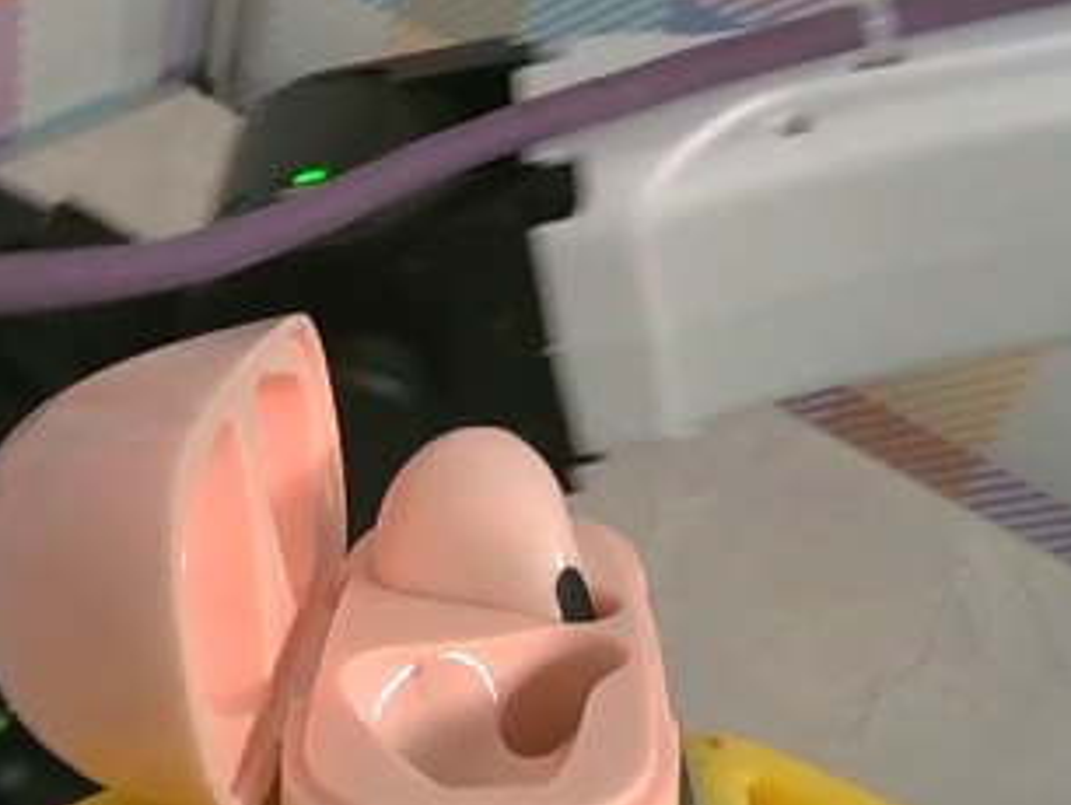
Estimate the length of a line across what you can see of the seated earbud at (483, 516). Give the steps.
Real span: about 1.2 cm
Opposite edges: (388, 499), (570, 533)
Apparent span = sqrt((570 - 388)^2 + (533 - 499)^2) = 185 px
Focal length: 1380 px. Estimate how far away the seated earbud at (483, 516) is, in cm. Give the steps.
Distance from the camera = focal length * real span / apparent span = 1380 * 1.2 / 185 = 9.0 cm
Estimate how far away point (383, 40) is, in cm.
89.1
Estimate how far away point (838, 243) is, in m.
0.22
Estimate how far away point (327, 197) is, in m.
0.21
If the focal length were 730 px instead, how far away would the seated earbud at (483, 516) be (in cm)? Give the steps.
Distance from the camera = focal length * real span / apparent span = 730 * 1.2 / 185 = 4.7 cm
